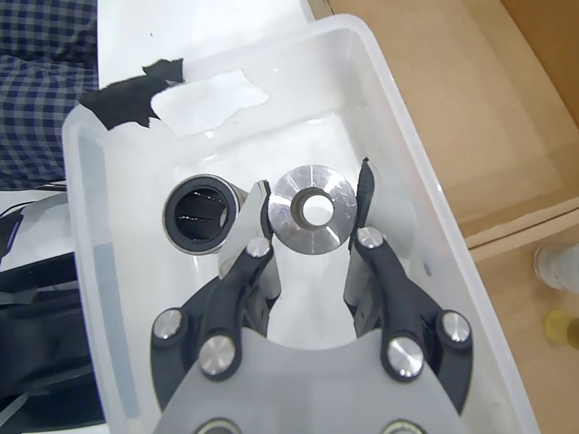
Prompt: In a horizontally flipped copy of this photo, which side would the black cylindrical bearing be on compared with the metal disc, right or left?
Response: Right.

Prompt: Excluding the object nearer the left edge of the view, which one remains, the metal disc or the black cylindrical bearing?
Response: The metal disc.

Prompt: If the rule is 'grab the black cylindrical bearing unless it is closer to the camera than the metal disc', should the black cylindrical bearing be grabbed?
Response: Yes.

Prompt: If the true camera distance of the metal disc were mistakenly recorded as the distance of the black cylindrical bearing, would the recorded value for the black cylindrical bearing be too high or too low?
Response: Too low.

